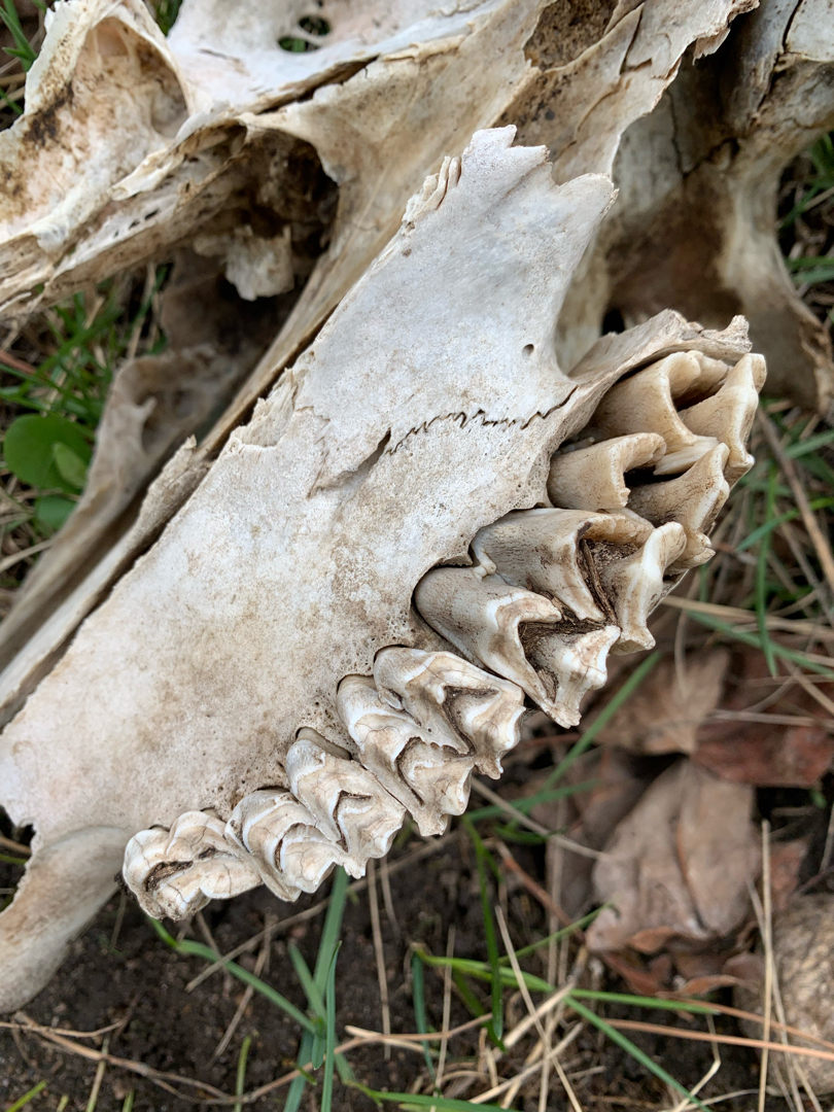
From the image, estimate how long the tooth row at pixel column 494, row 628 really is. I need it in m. 0.086
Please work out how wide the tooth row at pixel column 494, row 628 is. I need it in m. 0.021
